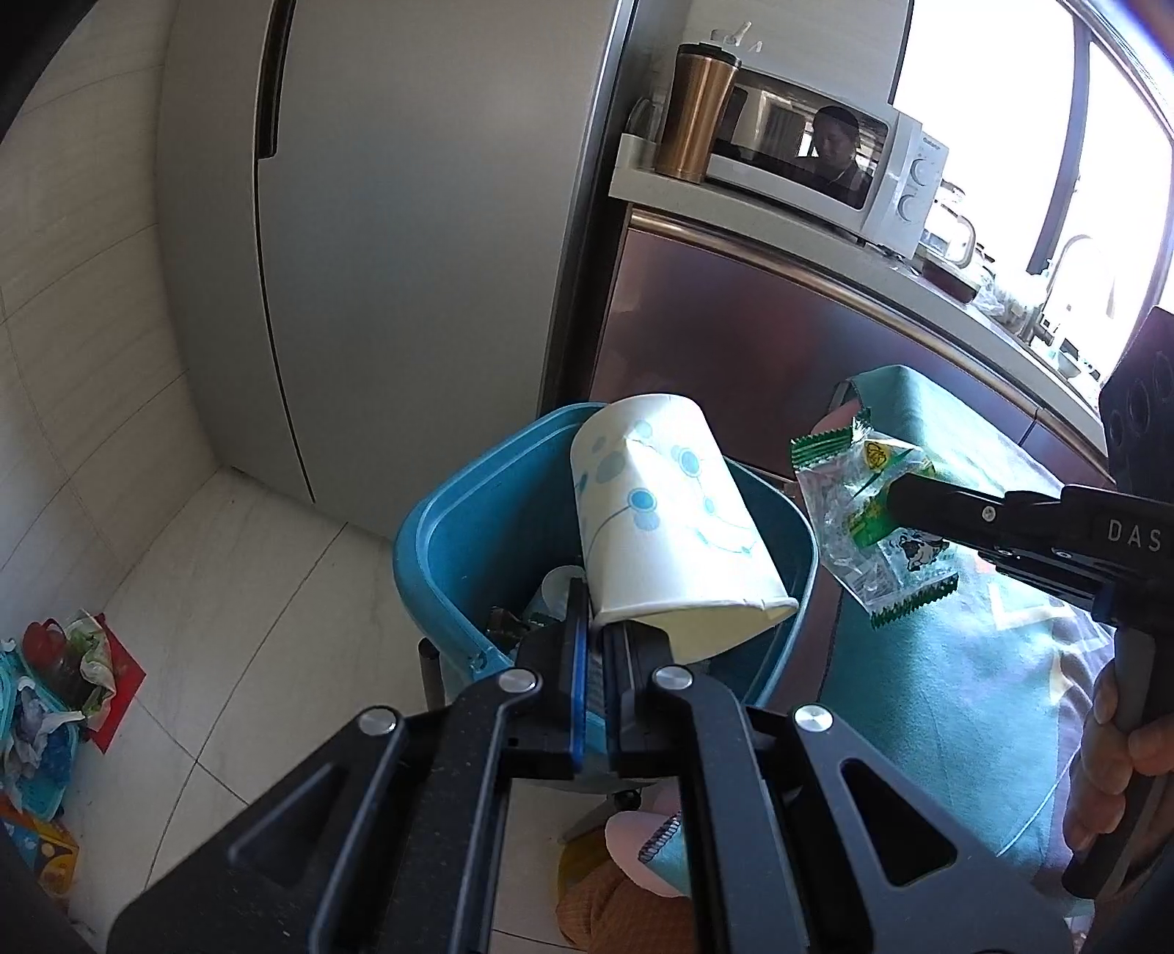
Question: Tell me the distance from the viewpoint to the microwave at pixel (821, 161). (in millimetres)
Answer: 511mm

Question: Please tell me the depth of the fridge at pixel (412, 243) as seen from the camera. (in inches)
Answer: 18.9in

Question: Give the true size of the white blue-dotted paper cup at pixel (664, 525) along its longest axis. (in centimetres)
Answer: 8.6cm

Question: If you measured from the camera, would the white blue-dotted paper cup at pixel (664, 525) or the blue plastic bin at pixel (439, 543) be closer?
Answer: The white blue-dotted paper cup

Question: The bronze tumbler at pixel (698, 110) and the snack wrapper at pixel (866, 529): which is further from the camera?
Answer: The bronze tumbler

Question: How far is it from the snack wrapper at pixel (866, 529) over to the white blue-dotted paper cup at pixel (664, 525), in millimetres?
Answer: 80mm

